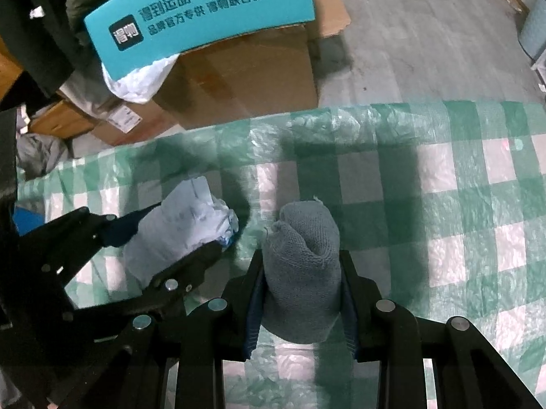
[request] Which is farther away in this picture, the green textured cloth @ (447, 204) or the grey towel @ (301, 244)?
[reply] green textured cloth
[request] Wider than 4cm? I mean the grey towel @ (301, 244). True or false?
[reply] false
